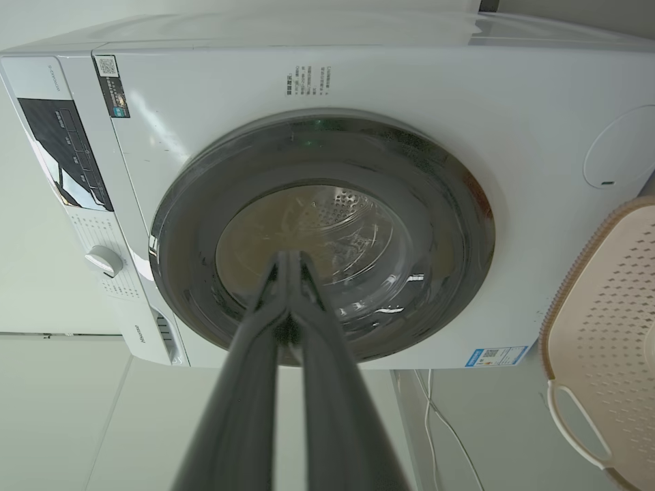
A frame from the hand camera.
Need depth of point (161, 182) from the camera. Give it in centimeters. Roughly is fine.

42 centimeters.

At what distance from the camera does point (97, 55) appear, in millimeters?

319 millimeters.

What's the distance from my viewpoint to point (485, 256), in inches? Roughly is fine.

19 inches.

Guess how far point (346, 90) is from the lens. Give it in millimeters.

370 millimeters.

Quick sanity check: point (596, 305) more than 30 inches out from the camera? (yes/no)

No.

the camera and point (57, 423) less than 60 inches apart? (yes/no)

Yes.

